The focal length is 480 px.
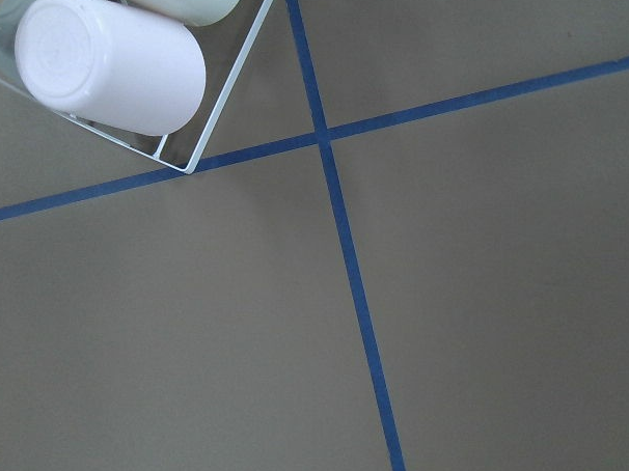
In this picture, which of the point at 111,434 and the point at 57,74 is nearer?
the point at 57,74

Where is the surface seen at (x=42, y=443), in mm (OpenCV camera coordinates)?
(-225, 172, 399)

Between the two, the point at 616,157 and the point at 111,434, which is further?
the point at 111,434

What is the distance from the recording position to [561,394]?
0.368 metres

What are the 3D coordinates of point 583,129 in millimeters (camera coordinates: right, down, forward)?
(209, -83, 373)

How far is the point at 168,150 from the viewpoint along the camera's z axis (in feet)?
1.297

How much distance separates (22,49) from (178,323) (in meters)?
0.227

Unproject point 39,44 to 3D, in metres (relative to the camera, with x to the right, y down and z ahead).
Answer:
(-0.134, -0.094, 0.237)

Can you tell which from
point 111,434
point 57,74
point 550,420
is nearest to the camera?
point 57,74

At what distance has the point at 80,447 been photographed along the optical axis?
39.6 cm

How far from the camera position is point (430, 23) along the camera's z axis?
0.385m

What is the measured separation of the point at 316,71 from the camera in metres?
0.391

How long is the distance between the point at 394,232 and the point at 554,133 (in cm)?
14.6

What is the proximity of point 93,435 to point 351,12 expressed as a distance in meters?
0.403

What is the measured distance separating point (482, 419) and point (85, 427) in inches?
12.55

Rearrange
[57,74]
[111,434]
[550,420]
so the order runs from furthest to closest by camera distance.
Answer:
[111,434] > [550,420] > [57,74]

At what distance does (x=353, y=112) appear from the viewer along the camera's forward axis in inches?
15.24

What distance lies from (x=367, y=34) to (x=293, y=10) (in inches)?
2.52

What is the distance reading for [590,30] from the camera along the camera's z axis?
1.229 ft

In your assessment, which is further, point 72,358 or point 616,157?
point 72,358

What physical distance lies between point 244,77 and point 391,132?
0.128m

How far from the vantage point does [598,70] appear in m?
0.373

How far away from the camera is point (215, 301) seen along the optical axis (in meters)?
0.391
